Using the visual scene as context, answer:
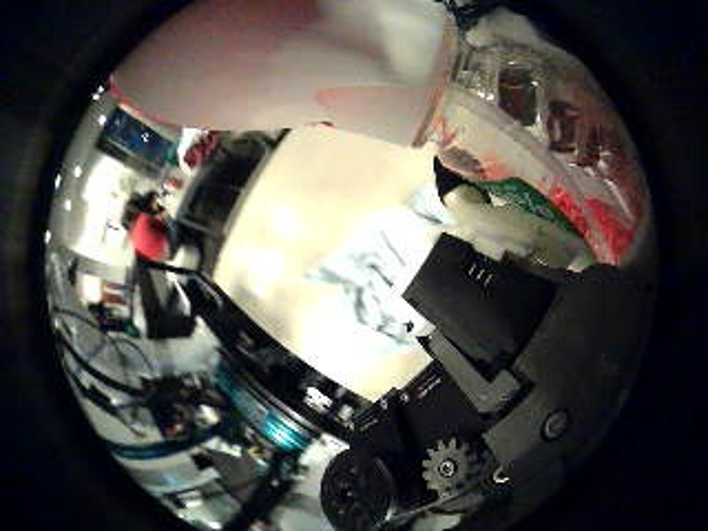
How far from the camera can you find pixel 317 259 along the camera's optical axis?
37.5 centimetres

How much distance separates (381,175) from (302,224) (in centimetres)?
23.2

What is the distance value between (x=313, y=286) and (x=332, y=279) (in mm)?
107

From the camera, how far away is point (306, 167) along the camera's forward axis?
1.490 ft

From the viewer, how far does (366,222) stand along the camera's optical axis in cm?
31.4

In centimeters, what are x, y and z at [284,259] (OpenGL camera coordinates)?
(-16.9, 0.5, -40.2)

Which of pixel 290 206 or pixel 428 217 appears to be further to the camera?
pixel 290 206

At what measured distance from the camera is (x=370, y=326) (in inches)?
10.87

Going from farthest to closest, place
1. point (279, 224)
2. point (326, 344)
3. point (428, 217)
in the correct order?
1. point (279, 224)
2. point (326, 344)
3. point (428, 217)

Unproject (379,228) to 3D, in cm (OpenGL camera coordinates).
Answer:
(4.8, 5.8, -29.0)

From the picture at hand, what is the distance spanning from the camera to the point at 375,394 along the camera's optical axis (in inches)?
11.04

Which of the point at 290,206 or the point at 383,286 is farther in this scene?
the point at 290,206

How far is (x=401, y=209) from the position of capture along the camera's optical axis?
1.001 feet

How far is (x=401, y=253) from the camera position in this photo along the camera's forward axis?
0.28 m

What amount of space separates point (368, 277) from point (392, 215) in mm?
127

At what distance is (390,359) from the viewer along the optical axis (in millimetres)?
291

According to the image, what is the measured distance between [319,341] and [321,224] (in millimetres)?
267

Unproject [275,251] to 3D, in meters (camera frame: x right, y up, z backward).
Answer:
(-0.201, 0.029, -0.416)

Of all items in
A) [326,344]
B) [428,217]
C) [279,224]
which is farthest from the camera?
[279,224]

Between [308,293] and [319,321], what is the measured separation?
68 mm

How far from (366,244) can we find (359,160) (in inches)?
10.65

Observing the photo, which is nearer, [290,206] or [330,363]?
[330,363]

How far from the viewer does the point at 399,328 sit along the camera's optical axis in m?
0.26
